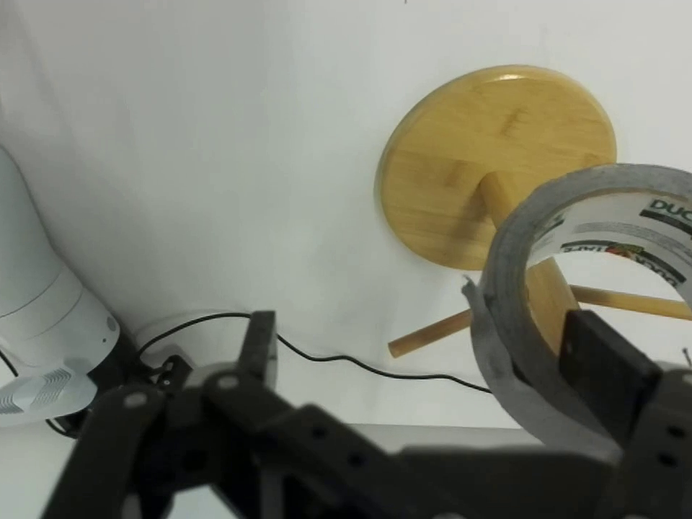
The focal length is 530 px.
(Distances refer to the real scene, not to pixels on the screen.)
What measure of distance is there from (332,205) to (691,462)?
336 millimetres

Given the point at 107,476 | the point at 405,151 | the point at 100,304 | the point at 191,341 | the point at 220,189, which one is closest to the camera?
the point at 107,476

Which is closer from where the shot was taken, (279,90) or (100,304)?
(279,90)

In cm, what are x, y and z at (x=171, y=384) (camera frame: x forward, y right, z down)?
(46.3, -15.6, 11.2)

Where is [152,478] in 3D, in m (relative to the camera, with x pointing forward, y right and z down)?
(0.104, -0.039, 0.044)

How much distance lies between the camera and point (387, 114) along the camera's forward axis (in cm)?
36.4

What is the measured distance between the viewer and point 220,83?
344mm

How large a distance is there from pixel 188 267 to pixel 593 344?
35.8cm

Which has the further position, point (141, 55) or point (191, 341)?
point (191, 341)

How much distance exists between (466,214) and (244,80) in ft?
0.617

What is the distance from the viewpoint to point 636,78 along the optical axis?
1.167 feet

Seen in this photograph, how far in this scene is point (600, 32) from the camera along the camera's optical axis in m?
0.336

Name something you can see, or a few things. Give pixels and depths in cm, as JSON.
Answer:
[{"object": "grey masking tape", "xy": [507, 296], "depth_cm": 18.7}]

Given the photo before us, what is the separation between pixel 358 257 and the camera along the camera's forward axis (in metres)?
0.442

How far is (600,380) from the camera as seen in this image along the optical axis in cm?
14.1

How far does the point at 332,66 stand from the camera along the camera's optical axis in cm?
34.1

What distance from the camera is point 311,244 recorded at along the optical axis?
17.00 inches

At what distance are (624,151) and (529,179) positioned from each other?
0.231 ft
